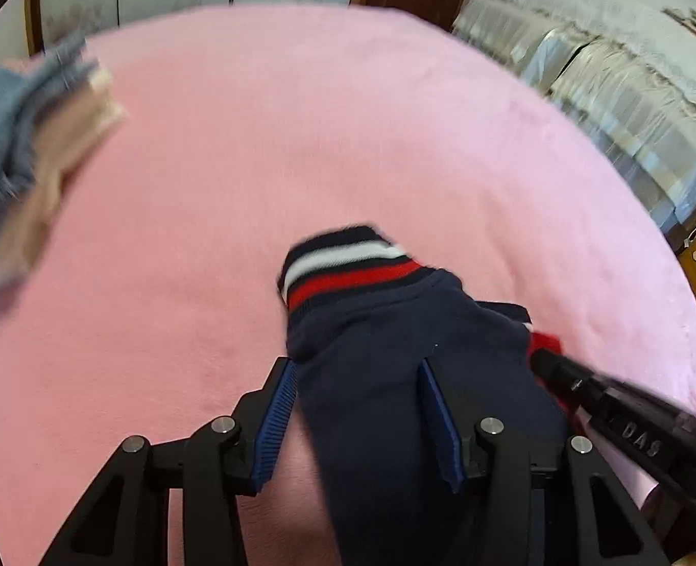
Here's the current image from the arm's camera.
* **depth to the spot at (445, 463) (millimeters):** 72
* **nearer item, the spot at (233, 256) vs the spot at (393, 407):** spot at (393, 407)
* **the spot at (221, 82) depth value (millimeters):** 313
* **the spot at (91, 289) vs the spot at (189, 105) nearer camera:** spot at (91, 289)
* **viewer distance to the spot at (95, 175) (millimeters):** 200
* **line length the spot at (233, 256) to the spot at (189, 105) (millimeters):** 231
